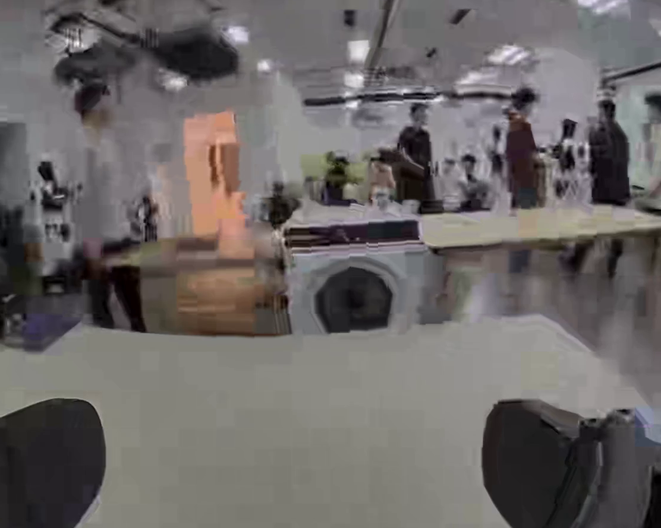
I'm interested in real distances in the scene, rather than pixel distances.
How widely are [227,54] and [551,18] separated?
6116mm

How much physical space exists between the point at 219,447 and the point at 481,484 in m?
0.485

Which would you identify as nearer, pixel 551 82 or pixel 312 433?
pixel 312 433

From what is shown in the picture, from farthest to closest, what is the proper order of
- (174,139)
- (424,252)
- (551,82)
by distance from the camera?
(174,139) > (551,82) > (424,252)

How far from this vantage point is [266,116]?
19.135 feet

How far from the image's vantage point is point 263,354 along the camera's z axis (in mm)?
955

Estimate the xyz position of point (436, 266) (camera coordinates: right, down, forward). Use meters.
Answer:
(0.475, 0.017, 1.481)

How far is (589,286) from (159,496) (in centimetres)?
338.7

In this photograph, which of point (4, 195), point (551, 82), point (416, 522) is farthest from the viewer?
point (551, 82)

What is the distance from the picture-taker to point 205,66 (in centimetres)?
482.0

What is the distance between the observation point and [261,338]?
105.3cm

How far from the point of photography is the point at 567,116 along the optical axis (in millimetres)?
4739

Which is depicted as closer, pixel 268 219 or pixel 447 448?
pixel 447 448

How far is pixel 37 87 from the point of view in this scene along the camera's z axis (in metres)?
3.302

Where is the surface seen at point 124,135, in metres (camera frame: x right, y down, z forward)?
(-3.791, -2.357, 5.161)

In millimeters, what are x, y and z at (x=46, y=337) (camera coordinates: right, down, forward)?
(-999, 287, 899)

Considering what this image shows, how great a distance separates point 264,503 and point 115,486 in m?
0.275

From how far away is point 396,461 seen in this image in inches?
21.53

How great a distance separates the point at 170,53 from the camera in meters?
4.292

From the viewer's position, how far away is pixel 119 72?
4604 millimetres

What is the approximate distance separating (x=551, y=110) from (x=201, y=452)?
685.2 cm

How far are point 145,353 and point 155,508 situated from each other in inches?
24.10

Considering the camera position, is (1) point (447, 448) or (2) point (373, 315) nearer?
(1) point (447, 448)
